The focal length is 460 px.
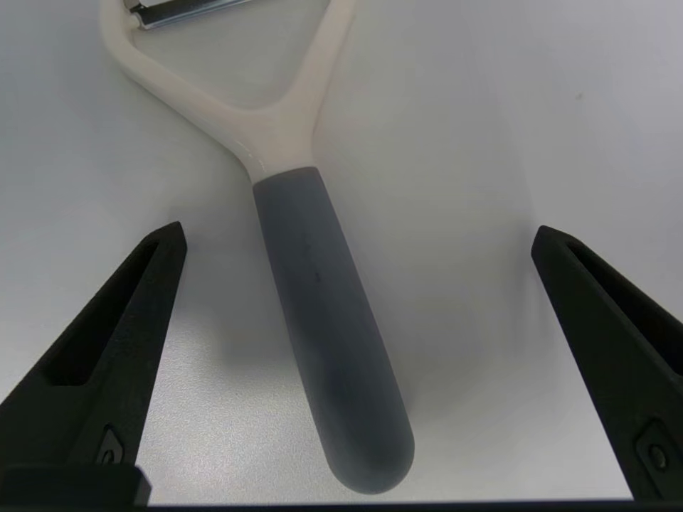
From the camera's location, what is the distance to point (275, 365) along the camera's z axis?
5.12 inches

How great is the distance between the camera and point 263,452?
132 millimetres

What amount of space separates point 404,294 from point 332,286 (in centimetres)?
3.0

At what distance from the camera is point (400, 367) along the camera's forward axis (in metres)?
0.13

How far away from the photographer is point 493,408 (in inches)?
5.45

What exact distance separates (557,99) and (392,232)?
2.41 inches

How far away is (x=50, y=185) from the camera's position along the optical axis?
120 mm

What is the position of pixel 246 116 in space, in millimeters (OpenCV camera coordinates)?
(-24, -36, 118)

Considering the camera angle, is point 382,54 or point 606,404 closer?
point 606,404

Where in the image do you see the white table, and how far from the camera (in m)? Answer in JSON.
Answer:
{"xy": [580, 107], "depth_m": 0.134}

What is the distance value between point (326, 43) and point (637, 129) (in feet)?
0.31

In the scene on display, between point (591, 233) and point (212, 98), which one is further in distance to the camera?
point (591, 233)

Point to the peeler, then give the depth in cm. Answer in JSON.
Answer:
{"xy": [324, 321], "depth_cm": 11.0}

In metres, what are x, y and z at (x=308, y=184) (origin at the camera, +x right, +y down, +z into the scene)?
(-0.008, -0.017, 0.113)

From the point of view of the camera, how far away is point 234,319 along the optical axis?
128 mm

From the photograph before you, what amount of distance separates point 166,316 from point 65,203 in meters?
0.05

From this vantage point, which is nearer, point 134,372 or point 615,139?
point 134,372

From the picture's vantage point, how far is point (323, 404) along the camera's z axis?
11.2cm

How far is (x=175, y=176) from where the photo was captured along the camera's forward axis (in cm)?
12.3
